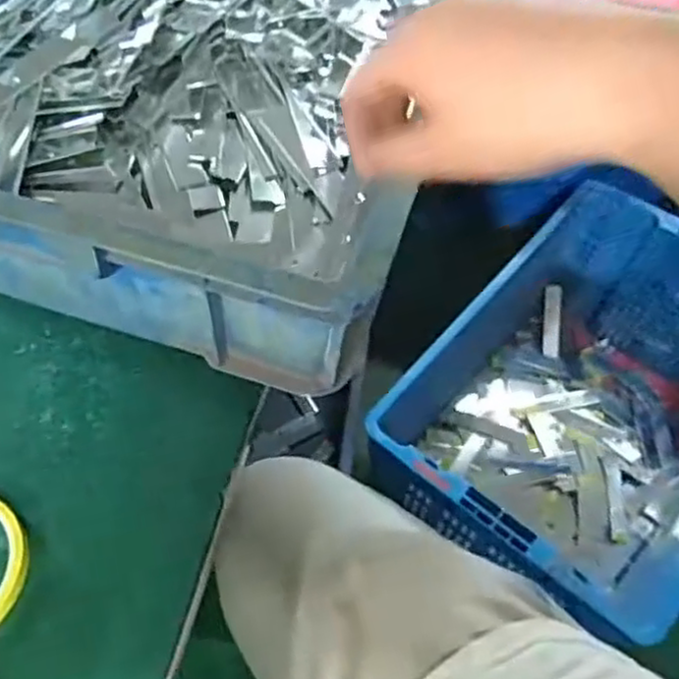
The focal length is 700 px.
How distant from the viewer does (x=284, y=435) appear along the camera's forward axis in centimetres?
127.1

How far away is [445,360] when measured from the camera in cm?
131.1

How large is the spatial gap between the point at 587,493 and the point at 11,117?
1.032m

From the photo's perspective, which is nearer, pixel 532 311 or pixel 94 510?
pixel 94 510

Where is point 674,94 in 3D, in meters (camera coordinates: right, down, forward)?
(0.129, -0.096, 0.294)

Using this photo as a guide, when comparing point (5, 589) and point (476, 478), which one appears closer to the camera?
point (5, 589)

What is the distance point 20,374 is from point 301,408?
0.842 meters

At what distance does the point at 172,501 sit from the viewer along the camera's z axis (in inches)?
16.88

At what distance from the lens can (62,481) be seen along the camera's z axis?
432 millimetres

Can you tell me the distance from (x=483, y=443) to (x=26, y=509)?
93.2 cm

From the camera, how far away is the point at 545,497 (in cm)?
119.2

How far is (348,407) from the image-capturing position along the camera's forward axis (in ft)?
3.831

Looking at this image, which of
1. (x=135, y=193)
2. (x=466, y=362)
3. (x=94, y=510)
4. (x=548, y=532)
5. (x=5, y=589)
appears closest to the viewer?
(x=5, y=589)

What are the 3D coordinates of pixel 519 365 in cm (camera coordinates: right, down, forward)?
(31.9, 4.6, 134.5)

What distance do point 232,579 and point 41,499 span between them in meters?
0.240

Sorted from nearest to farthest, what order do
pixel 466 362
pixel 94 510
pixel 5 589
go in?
pixel 5 589, pixel 94 510, pixel 466 362

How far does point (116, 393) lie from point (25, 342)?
0.078 meters

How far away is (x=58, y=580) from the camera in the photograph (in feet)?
1.309

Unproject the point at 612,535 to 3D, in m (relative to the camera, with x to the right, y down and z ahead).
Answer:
(0.421, 0.308, 1.187)

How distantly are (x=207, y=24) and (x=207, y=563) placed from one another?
43.9 cm

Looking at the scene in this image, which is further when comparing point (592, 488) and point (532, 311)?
point (532, 311)

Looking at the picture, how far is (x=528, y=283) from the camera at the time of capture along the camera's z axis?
1364 mm

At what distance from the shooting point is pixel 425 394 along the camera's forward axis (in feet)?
4.189
